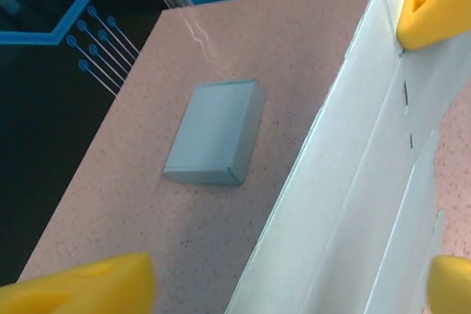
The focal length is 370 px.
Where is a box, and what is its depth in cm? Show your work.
Position in the image: (213, 146)
Opposite edges: (201, 184), (230, 82)
Apparent size = sqrt((230 - 201)^2 + (184 - 82)^2) = 106 px
Real size: about 15.5 cm
Depth = focal length * real size / apparent size = 370 * 15.5 / 106 = 54.1 cm
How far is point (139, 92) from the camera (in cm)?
68.7
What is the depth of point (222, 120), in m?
0.52
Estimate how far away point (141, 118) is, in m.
0.64
